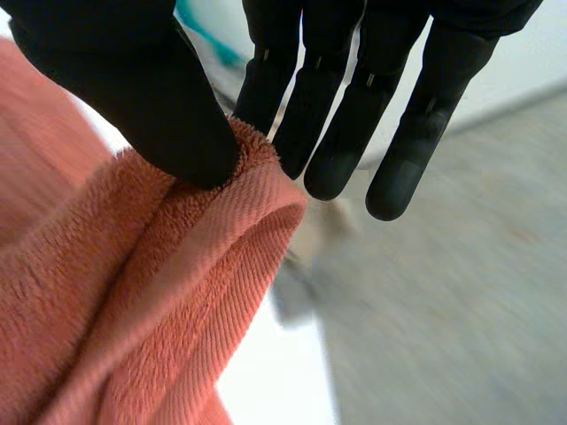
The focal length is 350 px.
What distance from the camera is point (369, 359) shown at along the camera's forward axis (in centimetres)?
61.5

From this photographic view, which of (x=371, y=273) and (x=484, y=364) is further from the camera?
(x=371, y=273)

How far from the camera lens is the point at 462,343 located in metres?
0.568

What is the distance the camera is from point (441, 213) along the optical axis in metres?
0.718

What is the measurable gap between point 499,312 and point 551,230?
7.16 inches

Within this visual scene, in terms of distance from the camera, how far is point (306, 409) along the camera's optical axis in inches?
17.38

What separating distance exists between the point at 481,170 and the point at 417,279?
0.931 feet

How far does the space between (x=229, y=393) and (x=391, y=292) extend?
45.3cm

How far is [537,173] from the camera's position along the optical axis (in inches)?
26.81

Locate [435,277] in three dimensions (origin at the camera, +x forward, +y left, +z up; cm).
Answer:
(64.9, -28.9, -12.7)

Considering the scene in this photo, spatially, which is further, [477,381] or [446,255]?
[446,255]

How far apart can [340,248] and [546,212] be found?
389 millimetres

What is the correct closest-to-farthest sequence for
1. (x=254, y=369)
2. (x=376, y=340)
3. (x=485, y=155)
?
(x=254, y=369) < (x=376, y=340) < (x=485, y=155)

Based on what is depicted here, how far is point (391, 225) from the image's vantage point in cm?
75.4

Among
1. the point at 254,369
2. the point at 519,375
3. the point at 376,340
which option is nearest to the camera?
the point at 254,369

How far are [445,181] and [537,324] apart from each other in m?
0.330

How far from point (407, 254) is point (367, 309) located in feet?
0.454

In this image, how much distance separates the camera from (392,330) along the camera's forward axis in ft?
2.059

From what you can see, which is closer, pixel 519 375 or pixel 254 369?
pixel 254 369

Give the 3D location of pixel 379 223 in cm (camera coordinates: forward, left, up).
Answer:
(77.0, -21.9, -3.1)

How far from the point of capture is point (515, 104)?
790 mm

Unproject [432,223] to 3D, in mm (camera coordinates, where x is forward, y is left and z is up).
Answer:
(715, -313, -29)

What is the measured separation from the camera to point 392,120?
2.691 feet
